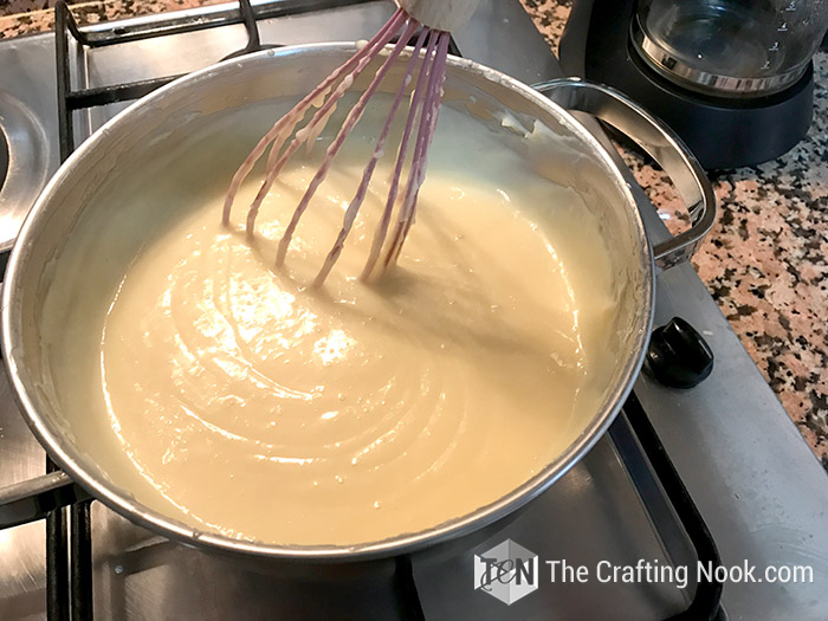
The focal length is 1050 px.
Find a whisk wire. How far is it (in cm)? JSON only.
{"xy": [319, 120], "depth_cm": 41.1}
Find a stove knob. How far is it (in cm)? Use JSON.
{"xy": [679, 355], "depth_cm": 40.2}
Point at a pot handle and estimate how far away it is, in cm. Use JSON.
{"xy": [654, 147], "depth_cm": 41.0}
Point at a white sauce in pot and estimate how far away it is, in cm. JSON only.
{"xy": [349, 356], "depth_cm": 43.1}
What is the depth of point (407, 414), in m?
0.418
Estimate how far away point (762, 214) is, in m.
0.467
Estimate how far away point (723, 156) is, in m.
0.473
